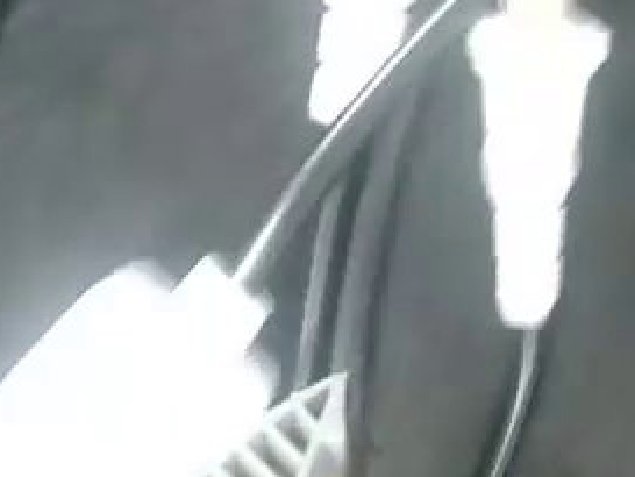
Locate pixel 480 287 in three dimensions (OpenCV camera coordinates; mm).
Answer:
(22, 7, 143)

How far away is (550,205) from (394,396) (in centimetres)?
3.4

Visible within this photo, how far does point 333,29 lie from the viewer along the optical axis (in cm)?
14.1

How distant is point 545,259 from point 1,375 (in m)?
0.077

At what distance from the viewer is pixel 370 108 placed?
0.465 feet

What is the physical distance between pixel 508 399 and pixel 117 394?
2.03 inches

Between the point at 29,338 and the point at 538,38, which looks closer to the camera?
the point at 538,38

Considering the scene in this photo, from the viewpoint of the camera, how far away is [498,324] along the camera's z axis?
14.3cm

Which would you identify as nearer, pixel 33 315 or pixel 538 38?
pixel 538 38

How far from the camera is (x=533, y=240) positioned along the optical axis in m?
0.141

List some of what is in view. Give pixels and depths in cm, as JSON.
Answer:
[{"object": "white block", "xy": [70, 440], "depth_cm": 13.2}]

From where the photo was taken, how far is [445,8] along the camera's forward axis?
0.136 meters

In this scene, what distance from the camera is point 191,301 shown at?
0.460 feet

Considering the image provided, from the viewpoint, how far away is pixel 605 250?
14.0cm

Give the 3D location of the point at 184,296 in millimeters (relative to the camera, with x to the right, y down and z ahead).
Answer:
(-17, 8, 141)

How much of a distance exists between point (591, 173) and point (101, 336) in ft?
0.218

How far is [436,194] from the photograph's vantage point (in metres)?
0.142
